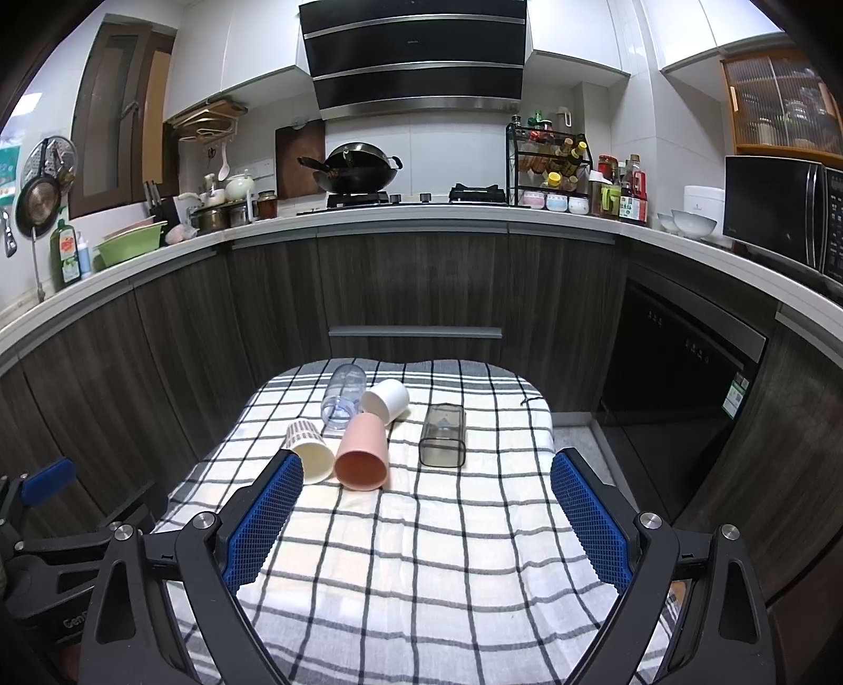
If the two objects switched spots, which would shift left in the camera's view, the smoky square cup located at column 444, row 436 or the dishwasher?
The dishwasher.
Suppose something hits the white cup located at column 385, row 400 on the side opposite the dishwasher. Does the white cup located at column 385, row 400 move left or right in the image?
Right.
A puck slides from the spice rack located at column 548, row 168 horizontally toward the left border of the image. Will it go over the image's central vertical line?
Yes.
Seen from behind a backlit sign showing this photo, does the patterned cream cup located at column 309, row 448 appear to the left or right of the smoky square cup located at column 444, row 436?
Right.
